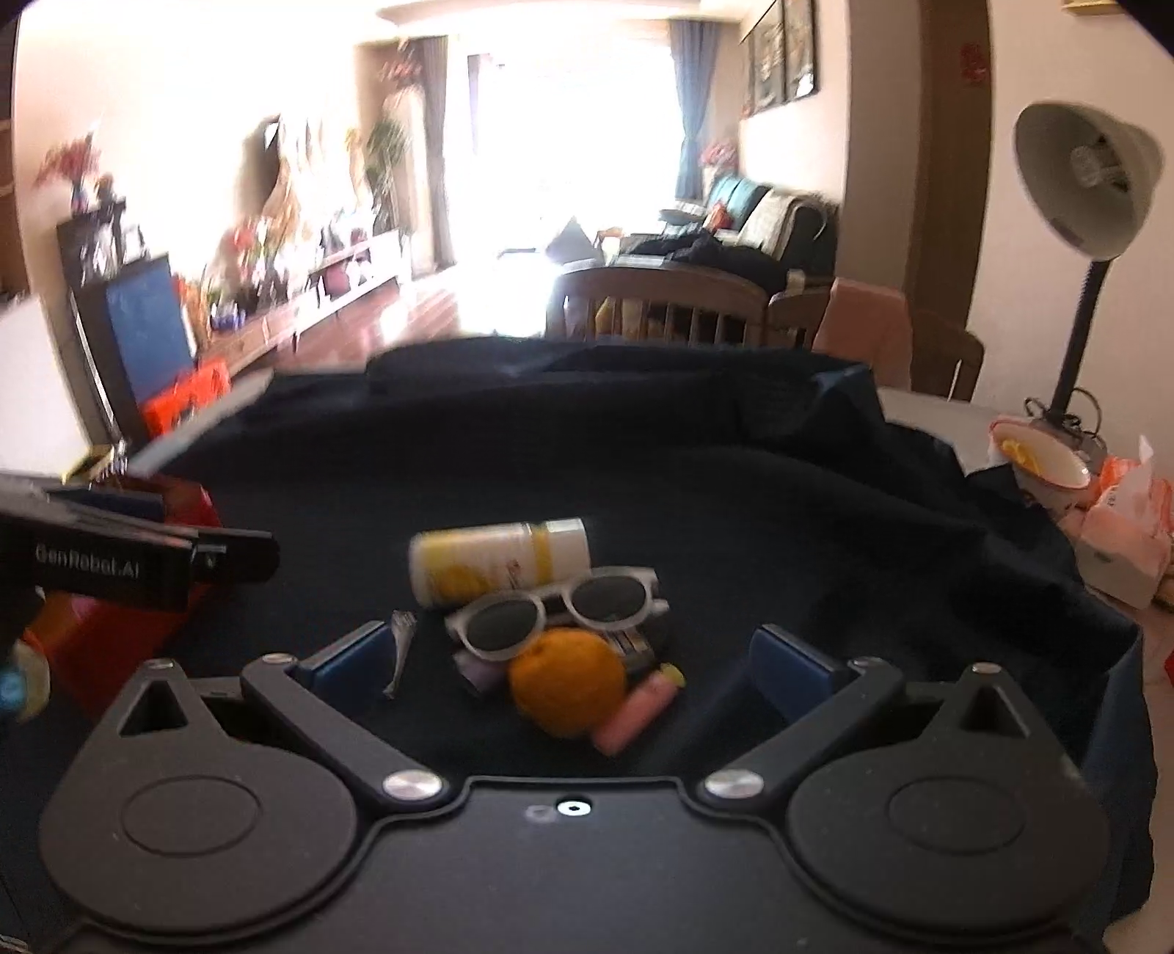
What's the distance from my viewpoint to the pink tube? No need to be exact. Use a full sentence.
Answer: The pink tube sits 26 cm from the camera.
